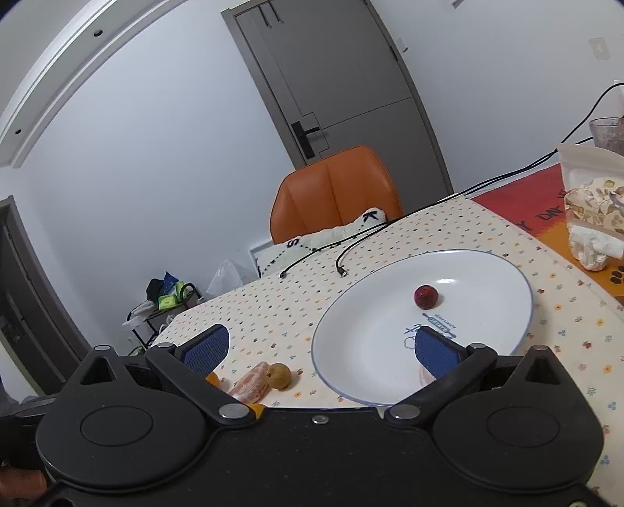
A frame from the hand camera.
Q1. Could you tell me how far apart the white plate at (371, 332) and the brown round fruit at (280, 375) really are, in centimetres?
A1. About 10.4 centimetres

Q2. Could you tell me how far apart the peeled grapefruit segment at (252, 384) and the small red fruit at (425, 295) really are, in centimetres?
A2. About 20.1 centimetres

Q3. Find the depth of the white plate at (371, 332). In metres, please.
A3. About 0.296 metres

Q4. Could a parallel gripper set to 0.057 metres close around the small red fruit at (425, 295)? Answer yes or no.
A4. Yes

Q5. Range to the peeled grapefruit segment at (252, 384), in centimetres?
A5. About 27.6 centimetres

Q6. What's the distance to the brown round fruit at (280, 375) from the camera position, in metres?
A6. About 0.275 metres

